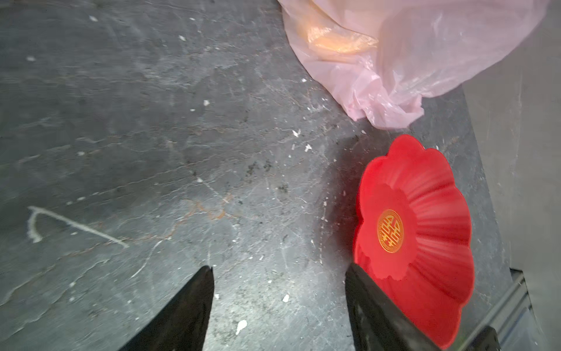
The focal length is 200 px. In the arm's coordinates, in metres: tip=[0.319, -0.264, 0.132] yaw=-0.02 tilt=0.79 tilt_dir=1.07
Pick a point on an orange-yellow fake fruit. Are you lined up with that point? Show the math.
Orange-yellow fake fruit: pixel (339, 39)
Where the gripper would land if it went straight down: (228, 244)
Error right in the image ≈ 0.134 m
Error up in the image ≈ 0.251 m
Image right, in the arm's axes = (cos(yaw), sin(yaw)) = (cos(-0.02), sin(-0.02)) = (1.000, -0.020)
Image up, in the arm's axes = (-sin(yaw), cos(yaw)) = (0.020, 1.000)
Move = error right × image right + error up × image up = 0.134 × (1.000, -0.020) + 0.251 × (0.020, 1.000) = (0.139, 0.248) m
Target = tip + move = (0.319, -0.264) + (0.139, 0.248) = (0.458, -0.016) m
Length of the move = √(0.139² + 0.248²) = 0.284 m
Lined up (within 0.02 m)? 0.284 ≥ 0.02, so no
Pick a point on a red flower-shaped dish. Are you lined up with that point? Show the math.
Red flower-shaped dish: pixel (425, 188)
Where the gripper would land if it went straight down: (228, 244)
Error right in the image ≈ 0.317 m
Error up in the image ≈ 0.065 m
Image right, in the arm's axes = (cos(yaw), sin(yaw)) = (cos(-0.02), sin(-0.02)) = (1.000, -0.020)
Image up, in the arm's axes = (-sin(yaw), cos(yaw)) = (0.020, 1.000)
Move = error right × image right + error up × image up = 0.317 × (1.000, -0.020) + 0.065 × (0.020, 1.000) = (0.318, 0.059) m
Target = tip + move = (0.319, -0.264) + (0.318, 0.059) = (0.637, -0.205) m
Length of the move = √(0.318² + 0.059²) = 0.323 m
Lined up (within 0.02 m)? 0.323 ≥ 0.02, so no
